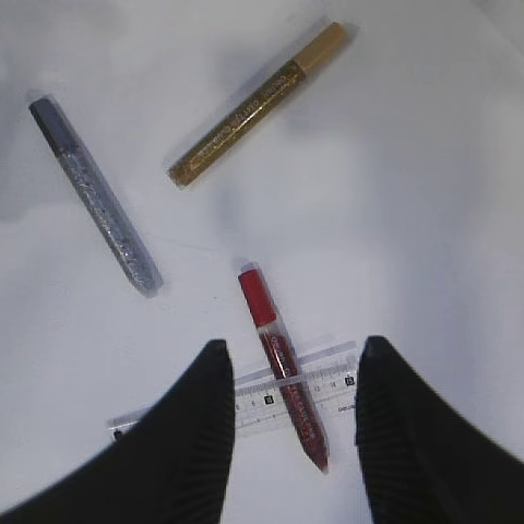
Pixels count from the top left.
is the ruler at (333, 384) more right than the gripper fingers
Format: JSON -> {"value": true}
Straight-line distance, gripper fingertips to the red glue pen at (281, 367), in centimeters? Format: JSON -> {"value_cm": 20.5}
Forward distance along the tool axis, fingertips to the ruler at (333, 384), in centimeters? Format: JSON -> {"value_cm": 15.4}
